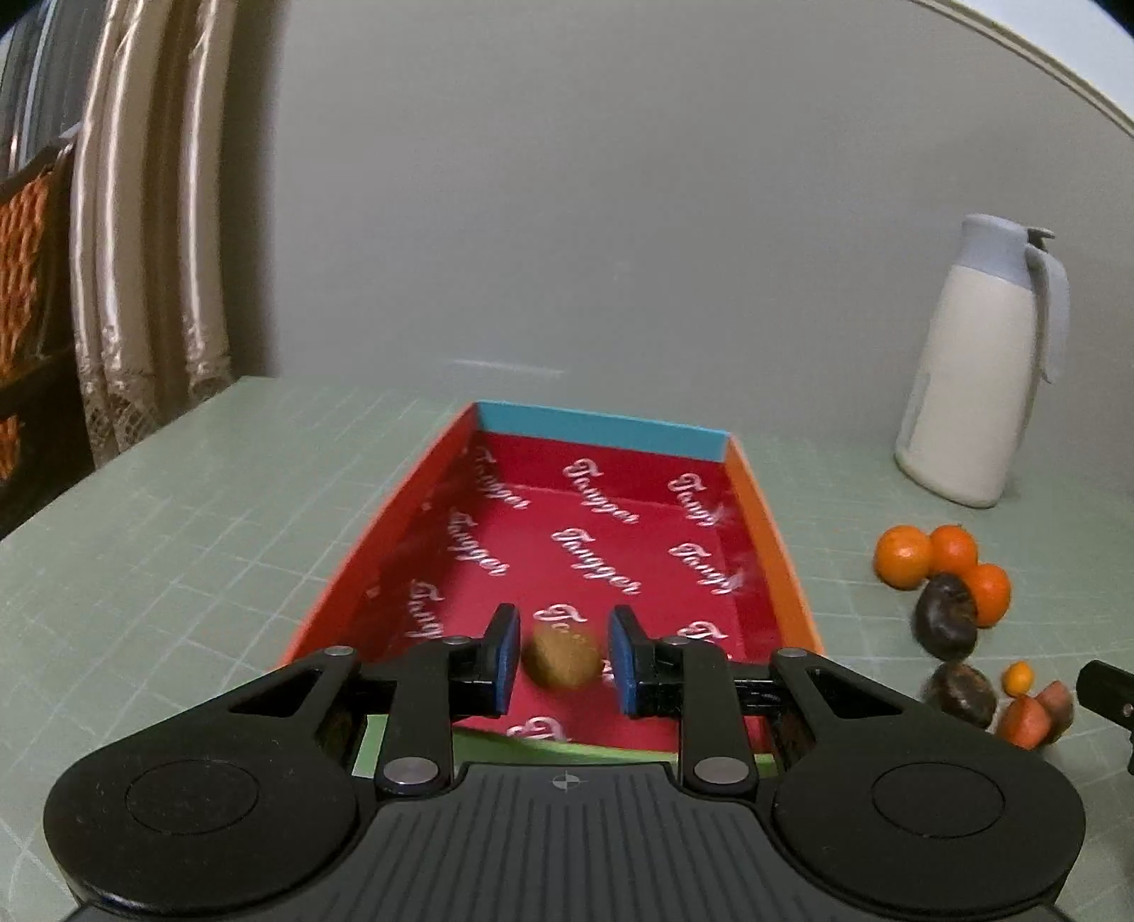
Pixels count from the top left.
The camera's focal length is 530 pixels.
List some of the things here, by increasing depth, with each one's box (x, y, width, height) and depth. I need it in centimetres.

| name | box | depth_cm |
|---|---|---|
| dark purple fruit | [925, 662, 72, 67] | 17.3 |
| dark purple fruit | [913, 573, 64, 89] | 22.3 |
| orange fruit | [960, 563, 51, 65] | 23.6 |
| orange fruit | [929, 524, 49, 51] | 26.8 |
| orange fruit | [873, 525, 59, 65] | 27.0 |
| white thermos jug | [895, 214, 175, 293] | 31.6 |
| red box | [284, 402, 539, 348] | 32.0 |

